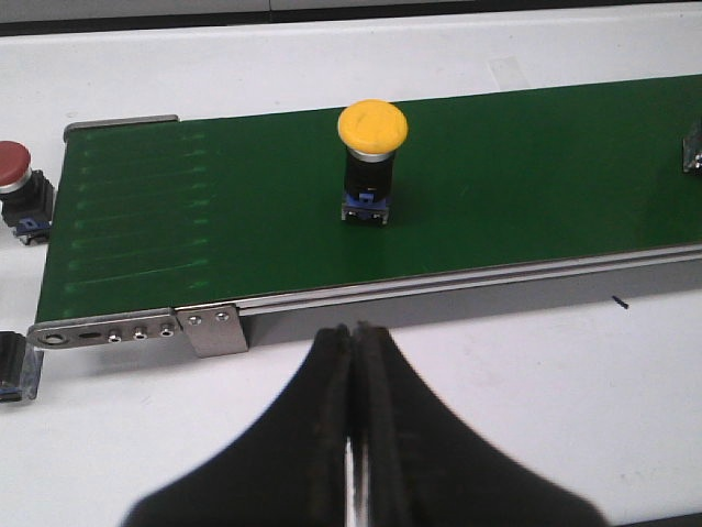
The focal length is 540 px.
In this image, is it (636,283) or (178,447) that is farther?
(636,283)

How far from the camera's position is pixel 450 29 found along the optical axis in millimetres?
566

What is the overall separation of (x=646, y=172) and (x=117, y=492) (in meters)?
0.40

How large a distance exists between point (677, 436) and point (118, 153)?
0.41 meters

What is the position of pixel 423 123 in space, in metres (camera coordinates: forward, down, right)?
(0.392, -0.103, 0.053)

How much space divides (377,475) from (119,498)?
0.31 meters

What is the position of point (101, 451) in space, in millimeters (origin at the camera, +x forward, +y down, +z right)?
(339, 115, -153)

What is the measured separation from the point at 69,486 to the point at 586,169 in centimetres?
38.7

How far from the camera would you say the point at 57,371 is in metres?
0.36

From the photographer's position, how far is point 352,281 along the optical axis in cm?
32.4

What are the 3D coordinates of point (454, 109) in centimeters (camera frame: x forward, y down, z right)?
(40.1, -11.5, 7.8)

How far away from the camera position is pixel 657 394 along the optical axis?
36.8cm

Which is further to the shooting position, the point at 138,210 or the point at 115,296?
the point at 138,210

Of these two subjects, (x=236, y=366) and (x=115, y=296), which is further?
(x=236, y=366)

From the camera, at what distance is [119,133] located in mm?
378

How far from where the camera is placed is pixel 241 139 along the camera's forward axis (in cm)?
37.9

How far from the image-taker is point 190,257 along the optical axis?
329 millimetres

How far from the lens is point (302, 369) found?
0.10 meters

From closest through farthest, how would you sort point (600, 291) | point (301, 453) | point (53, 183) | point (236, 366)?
point (301, 453)
point (236, 366)
point (600, 291)
point (53, 183)

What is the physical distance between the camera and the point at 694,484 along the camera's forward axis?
34.0cm

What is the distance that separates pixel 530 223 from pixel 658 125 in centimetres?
14.4

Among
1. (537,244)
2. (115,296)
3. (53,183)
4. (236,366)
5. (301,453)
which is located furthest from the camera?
(53,183)

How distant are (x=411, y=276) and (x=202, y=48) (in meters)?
0.36
